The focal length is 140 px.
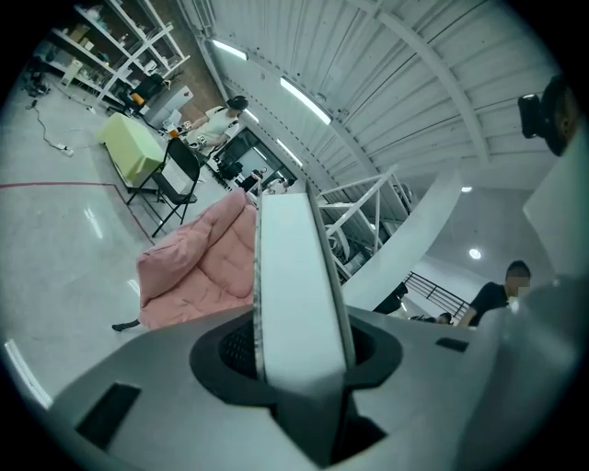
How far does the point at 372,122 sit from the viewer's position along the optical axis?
66.63 inches

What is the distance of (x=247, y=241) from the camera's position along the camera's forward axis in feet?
2.817

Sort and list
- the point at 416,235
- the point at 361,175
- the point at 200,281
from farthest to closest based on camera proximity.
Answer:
the point at 361,175 > the point at 416,235 > the point at 200,281

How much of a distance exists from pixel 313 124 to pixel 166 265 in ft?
12.739

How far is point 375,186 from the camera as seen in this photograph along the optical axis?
1064 mm

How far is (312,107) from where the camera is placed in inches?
73.55

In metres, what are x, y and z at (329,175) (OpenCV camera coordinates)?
(1.175, -2.043, 4.433)

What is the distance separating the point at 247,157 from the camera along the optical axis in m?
4.738

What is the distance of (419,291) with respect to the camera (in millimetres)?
4090

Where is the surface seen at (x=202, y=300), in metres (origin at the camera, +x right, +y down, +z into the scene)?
(-0.430, 0.304, 0.544)

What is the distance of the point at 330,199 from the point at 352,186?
42.13 inches

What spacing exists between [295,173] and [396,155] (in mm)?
3776

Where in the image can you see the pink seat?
(197, 266)

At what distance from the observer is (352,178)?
3.503 metres

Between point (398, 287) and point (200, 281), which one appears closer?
point (200, 281)

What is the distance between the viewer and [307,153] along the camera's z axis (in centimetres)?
419.1

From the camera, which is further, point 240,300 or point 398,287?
point 398,287

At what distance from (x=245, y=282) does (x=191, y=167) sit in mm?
975
